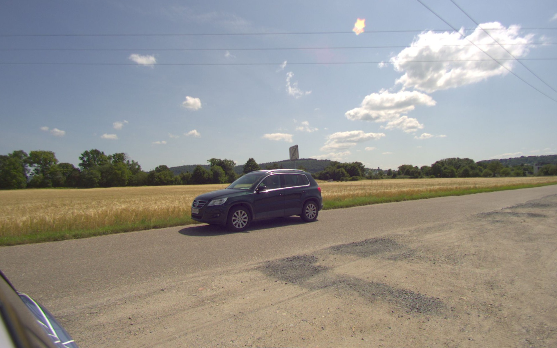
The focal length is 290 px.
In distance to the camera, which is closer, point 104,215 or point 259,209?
point 259,209

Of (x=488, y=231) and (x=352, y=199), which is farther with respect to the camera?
(x=352, y=199)

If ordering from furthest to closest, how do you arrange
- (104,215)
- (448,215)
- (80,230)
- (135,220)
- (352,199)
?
1. (352,199)
2. (448,215)
3. (135,220)
4. (104,215)
5. (80,230)

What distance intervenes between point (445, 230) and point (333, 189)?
344 cm

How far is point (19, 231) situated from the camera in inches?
315

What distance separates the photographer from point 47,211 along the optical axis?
395 inches

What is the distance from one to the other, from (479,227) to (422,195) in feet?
39.7

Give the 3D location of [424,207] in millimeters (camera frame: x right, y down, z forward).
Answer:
(6881, 1526, 13213)

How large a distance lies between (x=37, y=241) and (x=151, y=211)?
3519 mm

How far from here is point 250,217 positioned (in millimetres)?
7877

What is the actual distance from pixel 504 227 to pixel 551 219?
2.76m

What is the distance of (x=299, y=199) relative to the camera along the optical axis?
29.1 feet

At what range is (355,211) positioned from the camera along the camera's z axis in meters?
12.2

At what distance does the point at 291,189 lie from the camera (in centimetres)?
906

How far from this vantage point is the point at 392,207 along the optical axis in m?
13.5

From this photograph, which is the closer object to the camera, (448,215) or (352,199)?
(448,215)

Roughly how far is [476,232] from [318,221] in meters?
4.28

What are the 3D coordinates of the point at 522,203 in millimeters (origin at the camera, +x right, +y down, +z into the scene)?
(13117, 1543, 15274)

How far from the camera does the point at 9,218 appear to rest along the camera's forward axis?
8.29m

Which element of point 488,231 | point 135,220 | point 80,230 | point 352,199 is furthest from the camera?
point 352,199

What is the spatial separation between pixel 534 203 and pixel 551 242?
10764mm

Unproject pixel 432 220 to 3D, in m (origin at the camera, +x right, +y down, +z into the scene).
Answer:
(5.25, 1.52, 9.58)

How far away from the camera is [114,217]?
961cm
